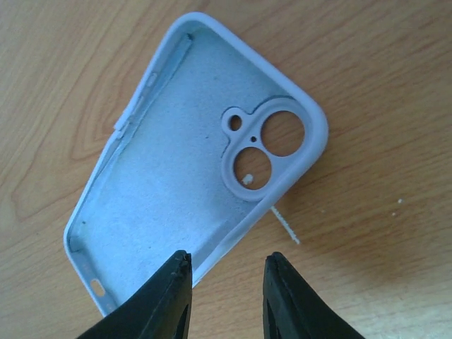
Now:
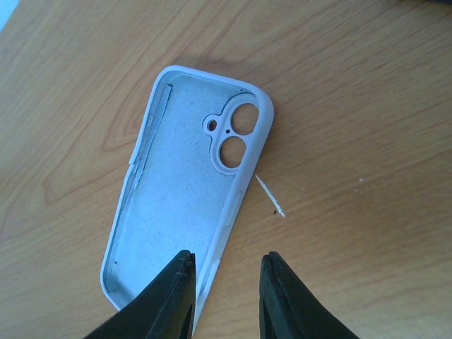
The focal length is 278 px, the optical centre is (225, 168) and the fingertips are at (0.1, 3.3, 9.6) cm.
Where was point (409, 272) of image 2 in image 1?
out of view
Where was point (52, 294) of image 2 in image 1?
[40, 317]
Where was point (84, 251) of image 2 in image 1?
[67, 273]
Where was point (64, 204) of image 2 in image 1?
[38, 221]
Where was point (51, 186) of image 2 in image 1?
[20, 201]
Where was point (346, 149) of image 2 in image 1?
[380, 161]
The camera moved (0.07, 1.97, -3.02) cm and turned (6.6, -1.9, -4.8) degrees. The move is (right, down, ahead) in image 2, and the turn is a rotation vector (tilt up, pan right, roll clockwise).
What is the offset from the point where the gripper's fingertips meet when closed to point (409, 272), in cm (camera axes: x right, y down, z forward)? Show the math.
Match in image 1: out of view, so can't triangulate
Estimated depth ≈ 10.3 cm
Right of the camera = (x - centre x) × depth / focal length = (409 - 225) × 10.3 / 278 = 6.8 cm
Down from the camera = (y - centre y) × depth / focal length = (272 - 168) × 10.3 / 278 = 3.9 cm
Offset = (right, down, depth) - fingertips = (6.8, 3.9, 10.3) - (0.1, 3.3, 9.6) = (6.7, 0.6, 0.7) cm
Would the fingertips close on that exact spot? no
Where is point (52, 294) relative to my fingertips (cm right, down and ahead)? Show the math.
Match in image 1: (40, 317)
Lens distortion: small
With the camera's turn undone = (40, 317) rotated by (-6.6, 1.9, 4.8) degrees = (27, 340)
Disparity in y = 340 - 294 = 46 px
Pixels from centre = 340 - 168 = 172 px
Depth = (focal length × move down - pixels from centre × move ahead) / disparity = (278 × 1.97 - 172 × (-3.02)) / 46 = (547.66 - (-519.44)) / 46 = 1067.1 / 46 = 23.2 cm
Right of the camera ≈ -14.7 cm
Down from the camera ≈ 10.8 cm
Offset = (right, down, depth) - fingertips = (-14.7, 10.8, 23.2) - (0.1, 3.3, 9.6) = (-14.8, 7.5, 13.6) cm
Would the fingertips close on that exact spot? no
